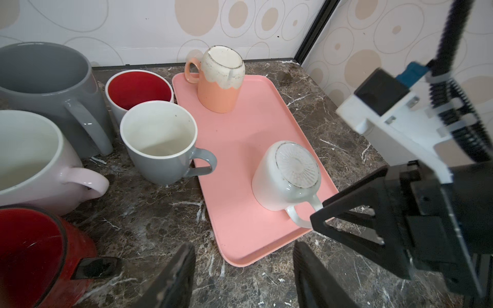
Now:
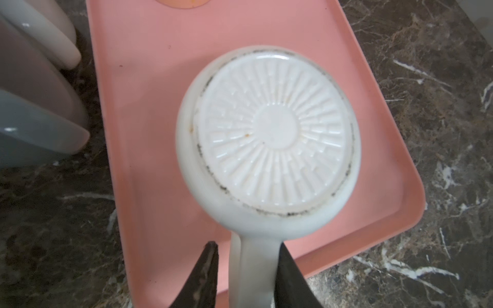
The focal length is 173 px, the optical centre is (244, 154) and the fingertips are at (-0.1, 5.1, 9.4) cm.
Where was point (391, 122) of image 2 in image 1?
[322, 167]
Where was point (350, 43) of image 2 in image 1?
[299, 132]
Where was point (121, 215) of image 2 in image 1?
[209, 209]
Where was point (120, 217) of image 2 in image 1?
[209, 210]
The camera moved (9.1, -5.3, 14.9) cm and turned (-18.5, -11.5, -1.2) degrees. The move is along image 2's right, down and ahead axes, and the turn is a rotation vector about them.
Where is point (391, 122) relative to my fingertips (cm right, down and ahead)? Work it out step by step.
Same point in image 1: (322, 167)
Lens distortion: small
With the camera's turn undone = (322, 167) rotated by (18.5, 11.5, 1.2) degrees = (372, 110)
Disparity in x = 372 - 391 = -19 px
Pixels from centre = 372 - 244 = 128 px
Depth = (focal length * move right - pixels from centre * move ahead) / disparity = (173 * 9.1 - 128 * 14.9) / (-19) = (1574.3 - 1907.2) / (-19) = -332.9 / (-19) = 17.5 cm
Right of the camera ~ 15.0 cm
Down from the camera ~ -3.0 cm
Offset = (right, down, depth) - fingertips = (15.0, -3.0, 17.5) - (-0.1, 5.1, 9.4) = (15.1, -8.1, 8.1) cm
Between the fingers? no
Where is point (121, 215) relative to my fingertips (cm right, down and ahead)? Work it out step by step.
Same point in image 1: (209, 209)
Lens distortion: small
With the camera's turn undone = (209, 209) rotated by (18.5, 11.5, 1.2) degrees = (245, 150)
Disparity in x = 245 - 121 = 124 px
Pixels from centre = 245 - 244 = 1 px
Depth = (focal length * move right - pixels from centre * move ahead) / disparity = (173 * 9.1 - 1 * 14.9) / 124 = (1574.3 - 14.9) / 124 = 1559.4 / 124 = 12.6 cm
Right of the camera ~ -9.0 cm
Down from the camera ~ 4.2 cm
Offset = (right, down, depth) - fingertips = (-9.0, 4.2, 12.6) - (-0.1, 5.1, 9.4) = (-8.9, -0.9, 3.2) cm
Between the fingers? no
